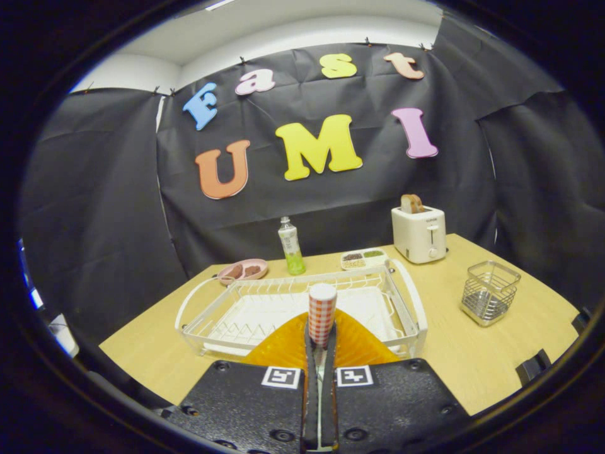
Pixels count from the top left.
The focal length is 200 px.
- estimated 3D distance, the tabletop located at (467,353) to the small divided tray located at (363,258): 54.3 cm
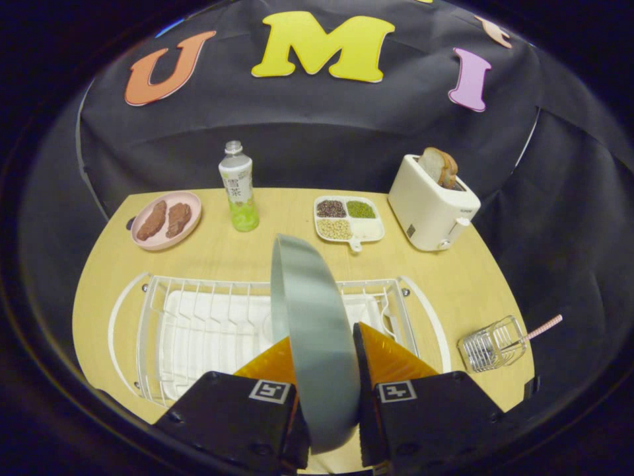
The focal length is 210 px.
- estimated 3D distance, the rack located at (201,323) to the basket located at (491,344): 52.1 cm
